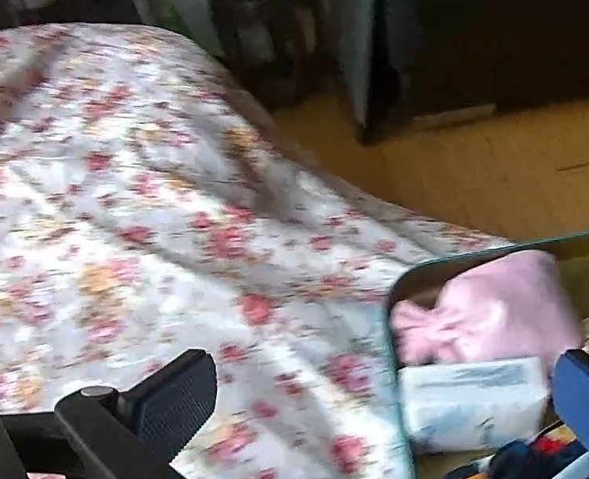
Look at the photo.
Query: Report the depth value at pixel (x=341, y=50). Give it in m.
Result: The depth is 1.007 m.
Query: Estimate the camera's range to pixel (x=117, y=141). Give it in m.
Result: Its depth is about 0.508 m.
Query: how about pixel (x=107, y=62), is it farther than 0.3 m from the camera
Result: yes
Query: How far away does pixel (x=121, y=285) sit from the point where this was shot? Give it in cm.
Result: Depth: 39.7 cm.
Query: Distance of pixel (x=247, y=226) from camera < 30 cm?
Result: no
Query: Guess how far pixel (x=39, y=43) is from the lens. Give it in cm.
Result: Approximately 65.8 cm.
